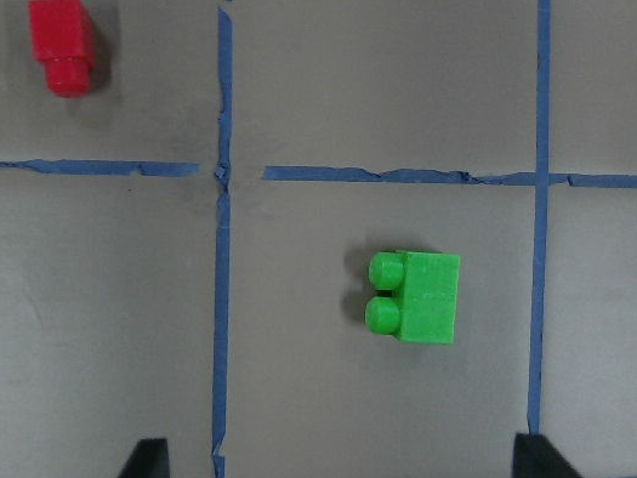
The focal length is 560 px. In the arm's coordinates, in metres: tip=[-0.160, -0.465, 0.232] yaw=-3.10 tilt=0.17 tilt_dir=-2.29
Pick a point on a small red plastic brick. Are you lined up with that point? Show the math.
Small red plastic brick: at (60, 22)
Going straight down, the gripper lands at: (275, 329)
Offset right in the image: about -0.134 m
Offset up in the image: about 0.205 m
Image right, in the arm's axes = (cos(yaw), sin(yaw)) = (cos(-3.10), sin(-3.10)) = (-0.999, -0.042)
Image up, in the arm's axes = (-sin(yaw), cos(yaw)) = (0.042, -0.999)
Move = offset right * image right + offset up * image up = -0.134 * (-0.999, -0.042) + 0.205 * (0.042, -0.999) = (0.142, -0.199) m
New position = tip + move = (-0.160, -0.465) + (0.142, -0.199) = (-0.018, -0.664) m
Length of the move = sqrt(0.142^2 + (-0.199)^2) = 0.244 m
Lined up (within 0.02 m)? 0.244 >= 0.02, so no
